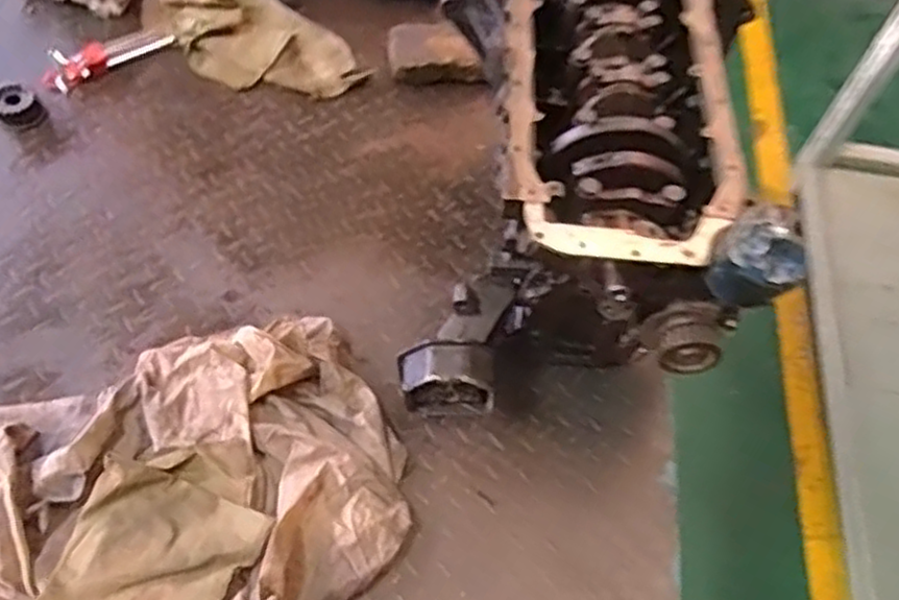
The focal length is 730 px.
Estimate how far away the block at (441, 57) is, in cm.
110.2
